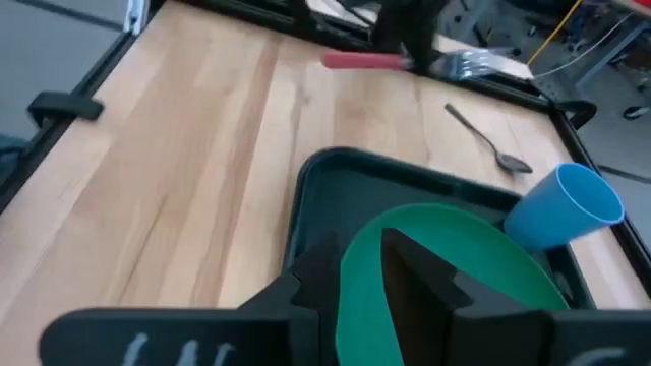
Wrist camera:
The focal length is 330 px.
Q: After giving the photo a quarter turn to the right, is the gripper above or below the cup?
A: above
Q: Moving sideways at a steady speed, the cup would exit the picture quickest by heading which way, right or left?
A: right
